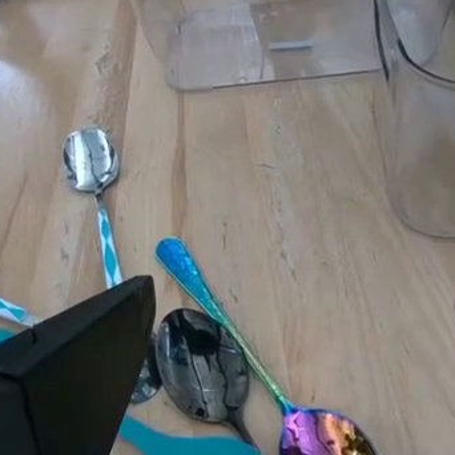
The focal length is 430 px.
Along the tool axis, the metal utensil at pixel (91, 160) sits beyond the tool tip by 19.2 cm.
Straight-line range from the fingertips to the iridescent spoon at pixel (318, 433): 9.8 cm.
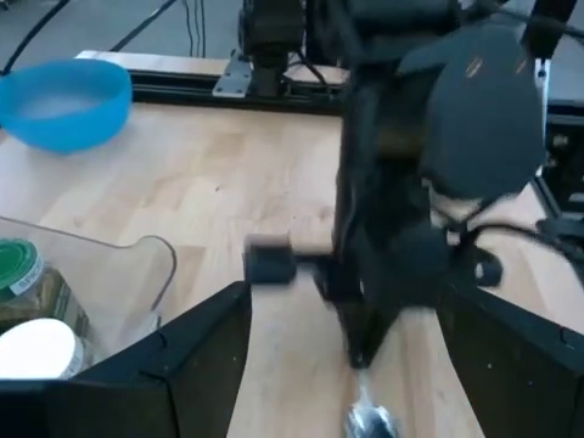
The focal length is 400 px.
Along the tool axis, the white lid at pixel (35, 353) sits beyond the tool tip by 6.4 cm.
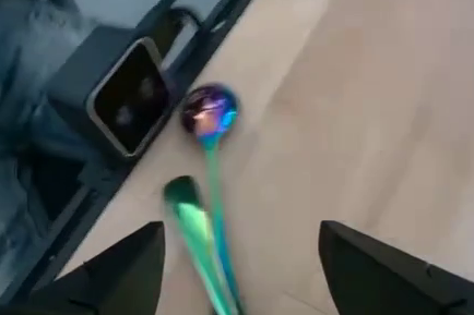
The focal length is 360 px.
Along the tool axis, the iridescent spoon at pixel (209, 112) sits beyond the tool tip by 8.2 cm.
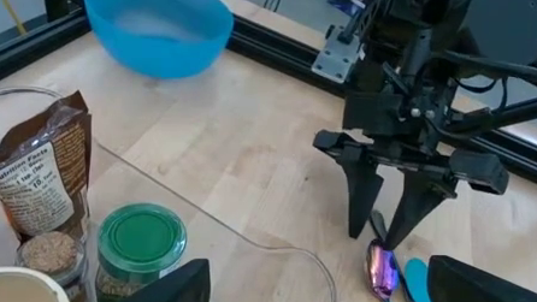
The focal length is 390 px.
Along the tool axis, the green lid at pixel (141, 237) sits beyond the tool tip by 8.5 cm.
